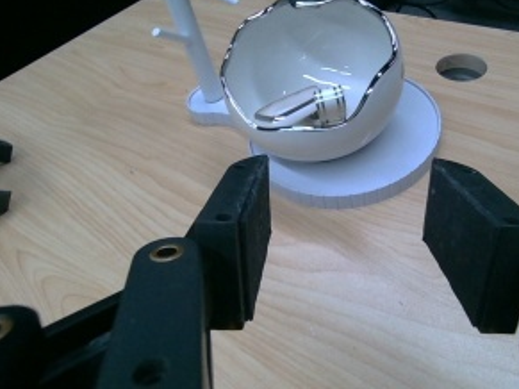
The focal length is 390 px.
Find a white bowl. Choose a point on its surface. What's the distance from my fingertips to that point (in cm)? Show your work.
Where the fingertips would meet: at (347, 197), depth ≈ 11.2 cm
White bowl: at (318, 41), depth ≈ 33.1 cm
Ahead = object depth − fingertip depth = 33.1 − 11.2 = 21.9 cm
Right of the fingertips ≈ -0.7 cm
Down from the fingertips ≈ -12.0 cm
Total distance = √(ahead² + right² + down²) = √(21.9² + (-0.7)² + (-12.0)²) = 25.0 cm
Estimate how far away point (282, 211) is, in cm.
30.5
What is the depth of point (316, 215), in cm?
29.8
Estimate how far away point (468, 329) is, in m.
0.227
